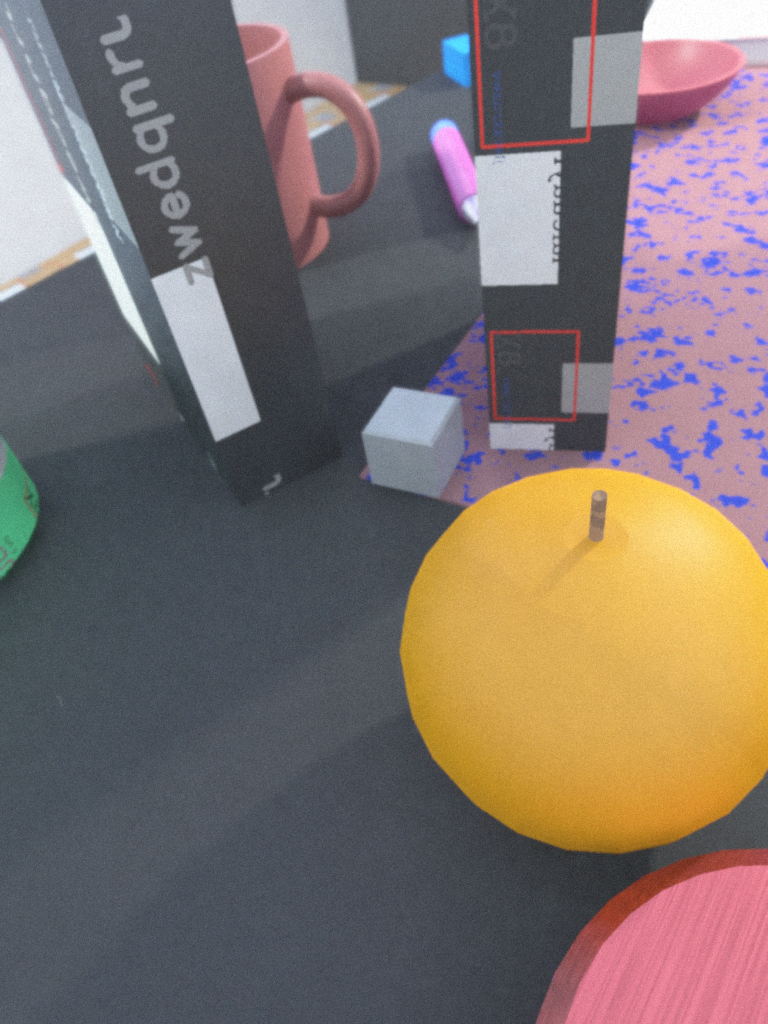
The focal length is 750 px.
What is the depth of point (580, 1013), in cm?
11.2
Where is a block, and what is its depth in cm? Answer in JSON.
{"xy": [415, 441], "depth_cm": 22.5}
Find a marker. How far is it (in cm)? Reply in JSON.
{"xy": [457, 169], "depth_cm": 38.1}
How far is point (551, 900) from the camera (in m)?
0.155
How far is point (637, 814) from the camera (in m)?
0.123
